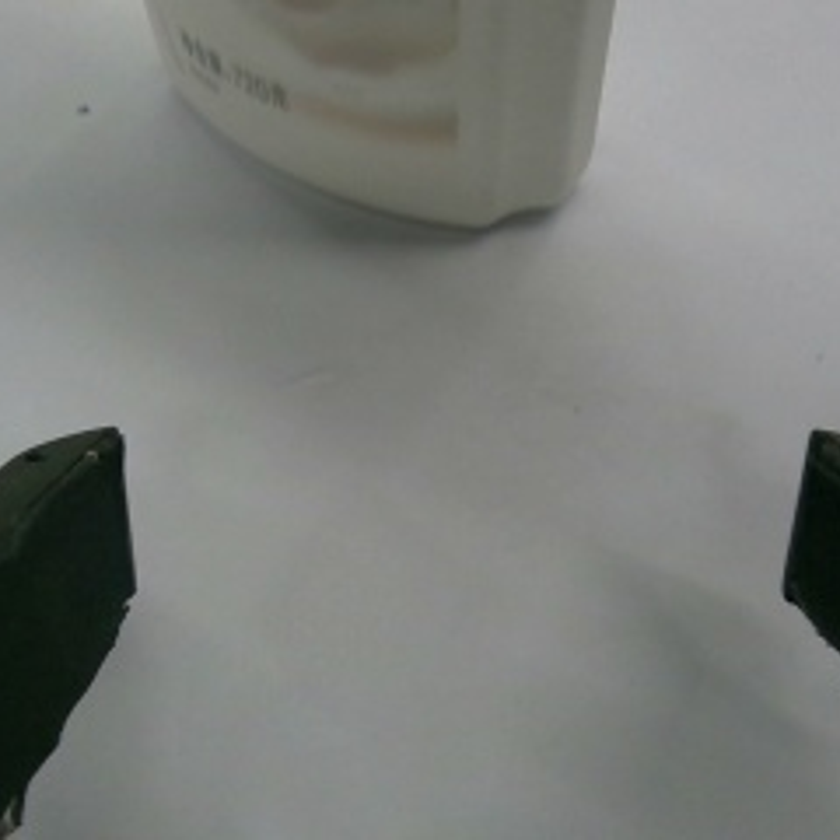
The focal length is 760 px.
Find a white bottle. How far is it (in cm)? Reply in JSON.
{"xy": [414, 103], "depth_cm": 12.7}
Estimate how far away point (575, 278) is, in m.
0.149
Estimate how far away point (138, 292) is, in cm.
14.9
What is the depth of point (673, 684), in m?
0.113
